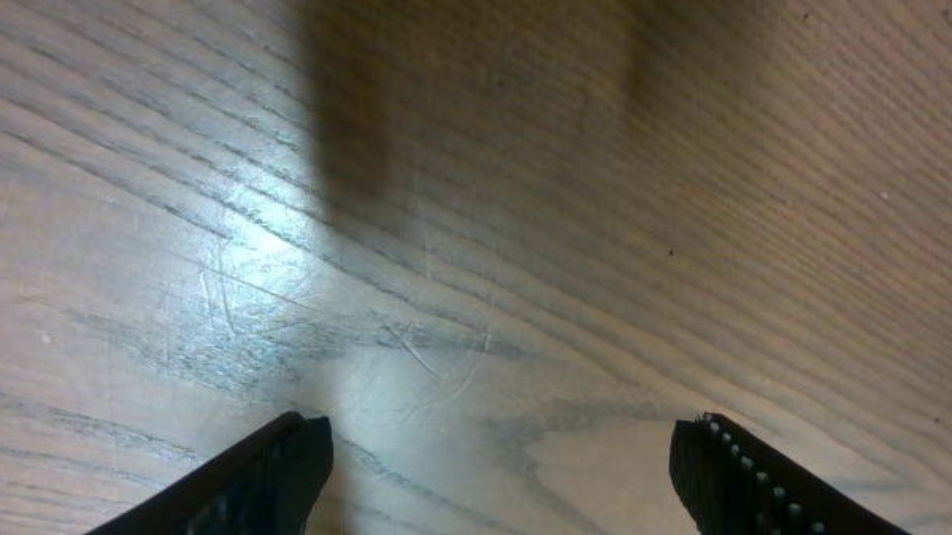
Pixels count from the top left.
Give me the depth of the wooden board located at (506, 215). Roughly is fine.
Roughly 15 cm.
Please tell me how far I should go up or down in the gripper's frame to center on the wooden board. Roughly is fine.
Up: 2 cm.
